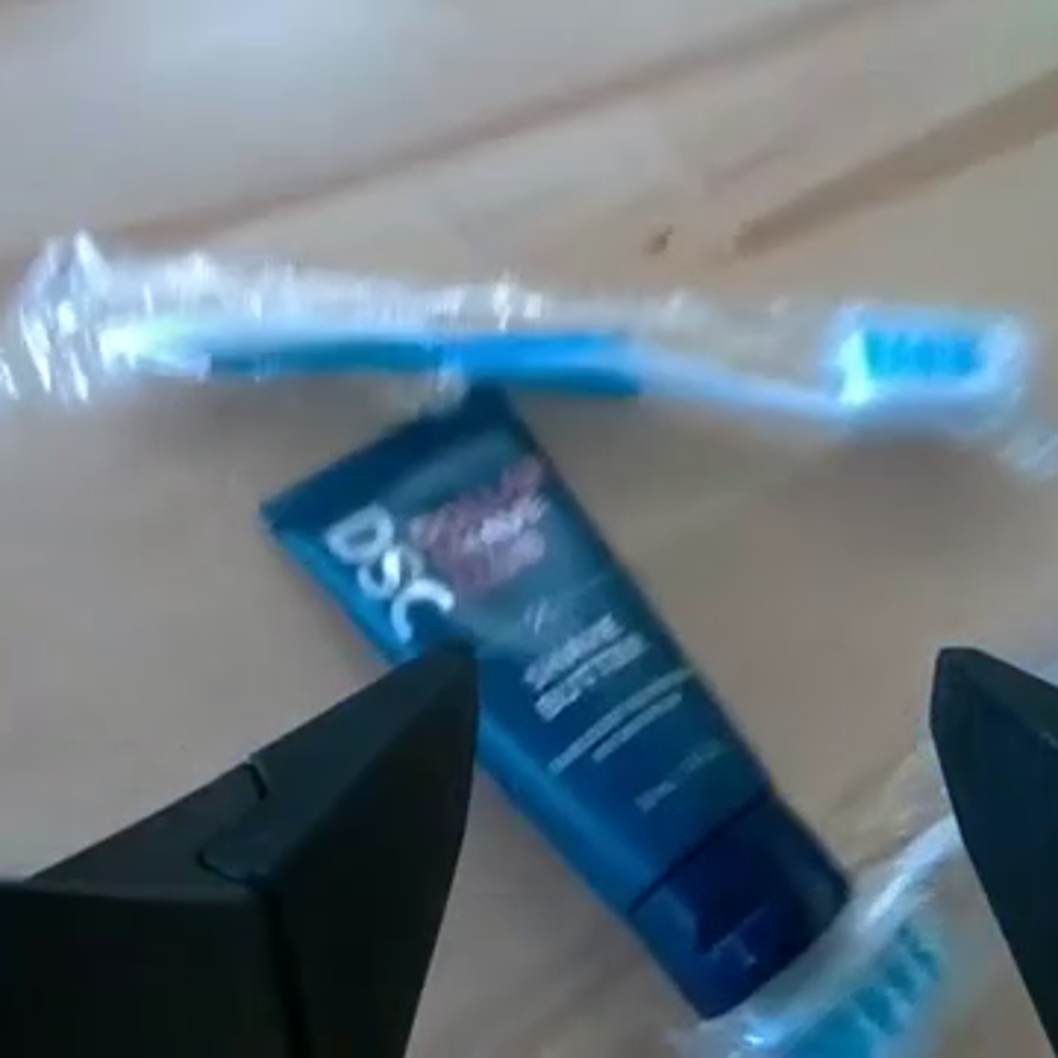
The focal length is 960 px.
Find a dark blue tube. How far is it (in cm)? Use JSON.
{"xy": [445, 539], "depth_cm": 15.5}
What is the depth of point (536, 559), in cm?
15.5
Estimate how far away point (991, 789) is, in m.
0.09
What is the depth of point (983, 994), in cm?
15.9
